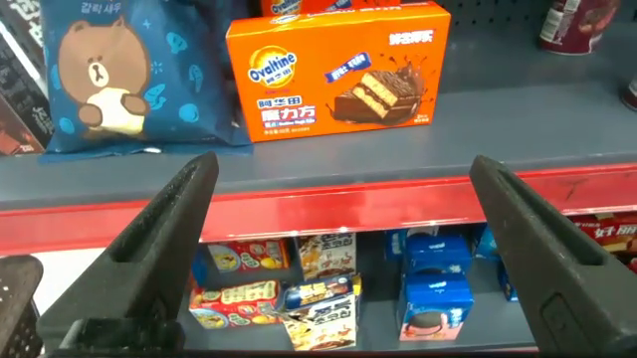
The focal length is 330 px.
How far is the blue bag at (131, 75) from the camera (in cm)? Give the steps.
Actual size ≈ 14.3 cm
Edge pixels: (48, 79), (220, 72)
Size in pixels = √((220 - 48)² + (79 - 72)²) = 172 px
Distance from the camera = focal length · actual size / size in pixels = 330 · 14.3 / 172 = 27.4 cm
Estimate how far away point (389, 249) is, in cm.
64.9
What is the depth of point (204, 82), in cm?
28.1
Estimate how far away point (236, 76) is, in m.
0.262
